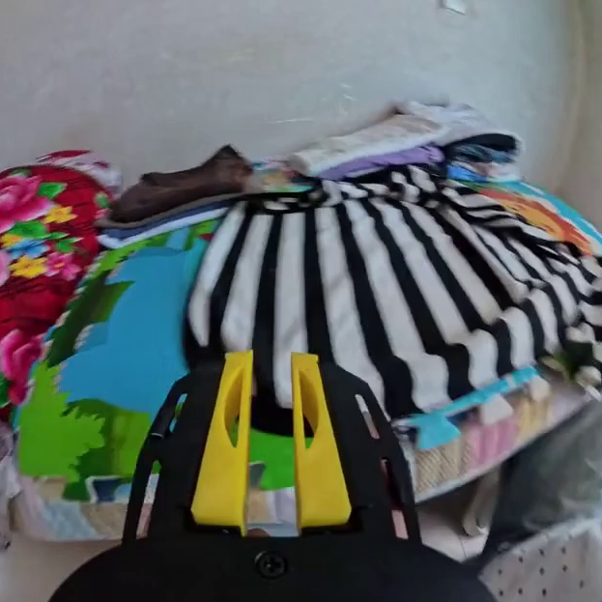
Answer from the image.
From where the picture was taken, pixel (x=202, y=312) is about 452 mm away.
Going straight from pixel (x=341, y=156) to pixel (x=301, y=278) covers 588 mm.
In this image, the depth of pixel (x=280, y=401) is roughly 326 mm.
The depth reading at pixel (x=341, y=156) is 860 mm.
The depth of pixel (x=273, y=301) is 464 mm.
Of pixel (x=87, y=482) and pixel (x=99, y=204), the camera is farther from pixel (x=99, y=204).
